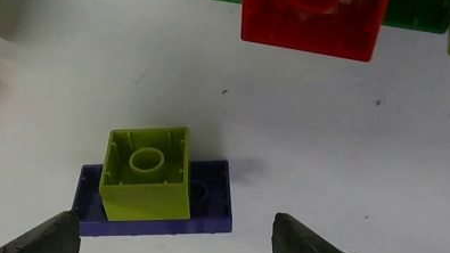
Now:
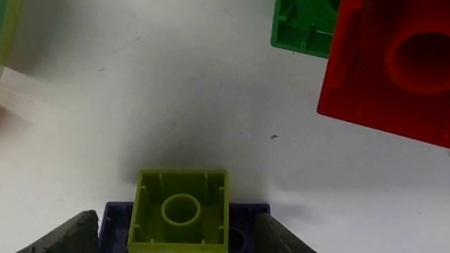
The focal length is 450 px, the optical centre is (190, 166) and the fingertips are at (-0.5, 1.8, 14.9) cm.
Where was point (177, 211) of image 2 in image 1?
[143, 161]
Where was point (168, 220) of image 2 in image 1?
[134, 168]
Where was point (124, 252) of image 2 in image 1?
[99, 206]
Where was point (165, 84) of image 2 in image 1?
[127, 46]
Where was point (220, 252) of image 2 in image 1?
[181, 195]
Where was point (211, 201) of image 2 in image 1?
[175, 159]
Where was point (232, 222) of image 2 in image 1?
[196, 178]
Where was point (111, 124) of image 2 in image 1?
[82, 87]
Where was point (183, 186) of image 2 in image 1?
[149, 141]
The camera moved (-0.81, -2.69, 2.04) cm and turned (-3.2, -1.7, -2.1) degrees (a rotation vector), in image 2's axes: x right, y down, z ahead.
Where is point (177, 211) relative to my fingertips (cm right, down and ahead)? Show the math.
Match in image 1: (143, 161)
Lens distortion: small
Without the rotation = (143, 161) rotated by (3.2, 1.7, 2.1) degrees = (157, 134)
Parallax in y = 134 − 211 = -77 px
Pixels from centre = 134 − 166 = -32 px
Depth = (focal length × move down − pixels from centre × move ahead) ÷ parallax = (450 × (-2.69) − (-32) × 2.04) ÷ (-77) = (-1210.5 − (-65.28)) ÷ (-77) = -1145.22 ÷ (-77) = 14.9 cm
Right of the camera = (x − centre x) × depth ÷ focal length = (177 − 190) × 14.9 ÷ 450 = -0.4 cm
Down from the camera = (y − centre y) × depth ÷ focal length = (211 − 166) × 14.9 ÷ 450 = 1.5 cm
From the fingertips = (right, down, depth) − fingertips = (-0.4, 1.5, 14.9) − (-0.5, 1.8, 14.9) = (0.1, -0.3, 0.0) cm
Between the fingers? yes
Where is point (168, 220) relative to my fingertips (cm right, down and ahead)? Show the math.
Match in image 1: (134, 168)
Lens distortion: small
Without the rotation = (134, 168) rotated by (3.2, 1.7, 2.1) degrees = (148, 141)
Parallax in y = 141 − 220 = -79 px
Pixels from centre = 141 − 166 = -25 px
Depth = (focal length × move down − pixels from centre × move ahead) ÷ parallax = (450 × (-2.69) − (-25) × 2.04) ÷ (-79) = (-1210.5 − (-51)) ÷ (-79) = -1159.5 ÷ (-79) = 14.7 cm
Right of the camera = (x − centre x) × depth ÷ focal length = (168 − 190) × 14.7 ÷ 450 = -0.7 cm
Down from the camera = (y − centre y) × depth ÷ focal length = (220 − 166) × 14.7 ÷ 450 = 1.8 cm
From the fingertips = (right, down, depth) − fingertips = (-0.7, 1.8, 14.7) − (-0.5, 1.8, 14.9) = (-0.2, 0.0, -0.2) cm
Between the fingers? yes
